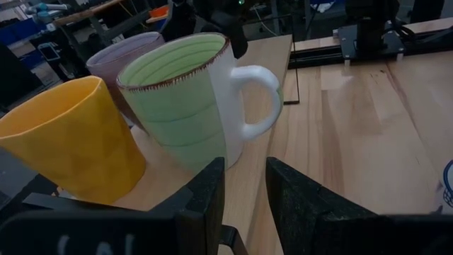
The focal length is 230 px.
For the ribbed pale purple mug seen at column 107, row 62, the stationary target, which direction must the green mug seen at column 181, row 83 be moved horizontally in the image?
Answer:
left
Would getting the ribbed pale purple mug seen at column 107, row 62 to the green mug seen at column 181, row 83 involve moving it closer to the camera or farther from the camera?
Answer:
closer
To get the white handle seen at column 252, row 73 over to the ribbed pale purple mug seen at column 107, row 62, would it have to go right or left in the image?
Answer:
left
